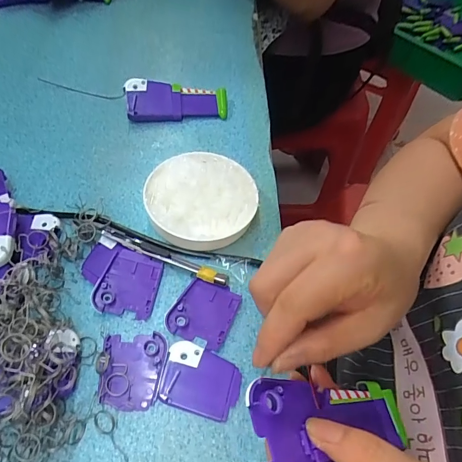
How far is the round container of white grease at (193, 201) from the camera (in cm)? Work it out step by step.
Edge pixels: (142, 201), (258, 201)
Physical span across the line of sight ~ 11.4 cm
Span in the image = 258 - 142 = 116 px
Focal length ~ 360 px
Distance = focal length * physical span / span in the image = 360 * 11.4 / 116 = 35.4 cm
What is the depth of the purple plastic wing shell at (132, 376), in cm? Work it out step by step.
Edge pixels: (137, 335), (136, 411)
Physical span across the line of sight ~ 6.2 cm
Span in the image = sqrt((137 - 136)**2 + (411 - 335)**2) = 76 px
Distance = focal length * physical span / span in the image = 360 * 6.2 / 76 = 29.4 cm
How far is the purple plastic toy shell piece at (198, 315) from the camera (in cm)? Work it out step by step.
Edge pixels: (214, 284), (190, 341)
Physical span across the line of sight ~ 5.5 cm
Span in the image = sqrt((214 - 190)**2 + (341 - 284)**2) = 62 px
Distance = focal length * physical span / span in the image = 360 * 5.5 / 62 = 31.9 cm
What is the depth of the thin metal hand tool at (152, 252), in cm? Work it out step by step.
Edge pixels: (103, 229), (228, 283)
Physical span across the line of sight ~ 12.6 cm
Span in the image = sqrt((228 - 103)**2 + (283 - 229)**2) = 136 px
Distance = focal length * physical span / span in the image = 360 * 12.6 / 136 = 33.4 cm
